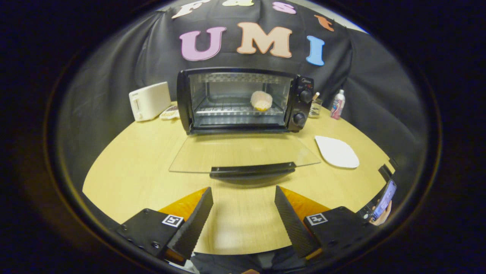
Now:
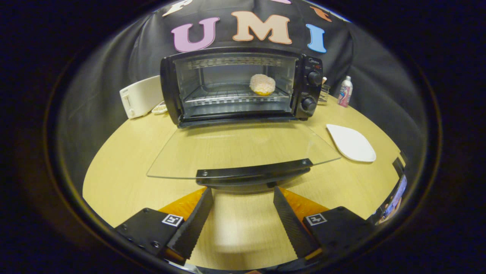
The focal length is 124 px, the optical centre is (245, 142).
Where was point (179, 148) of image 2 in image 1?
[189, 151]
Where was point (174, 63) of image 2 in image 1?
[189, 78]
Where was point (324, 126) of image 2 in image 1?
[313, 138]
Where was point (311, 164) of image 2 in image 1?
[295, 166]
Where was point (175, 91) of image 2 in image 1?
[188, 103]
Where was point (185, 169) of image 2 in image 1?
[197, 168]
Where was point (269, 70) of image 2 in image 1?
[268, 87]
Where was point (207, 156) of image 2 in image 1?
[213, 159]
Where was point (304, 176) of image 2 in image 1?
[291, 176]
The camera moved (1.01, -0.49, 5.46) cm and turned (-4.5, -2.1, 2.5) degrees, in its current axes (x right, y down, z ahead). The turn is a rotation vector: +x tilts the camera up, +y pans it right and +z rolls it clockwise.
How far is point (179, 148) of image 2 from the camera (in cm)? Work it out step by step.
Match in image 1: (189, 151)
Lens distortion: too large to triangulate
Estimated depth ≈ 22.4 cm
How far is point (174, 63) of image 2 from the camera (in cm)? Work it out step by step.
Match in image 1: (189, 78)
Lens distortion: too large to triangulate
Estimated depth ≈ 15.8 cm
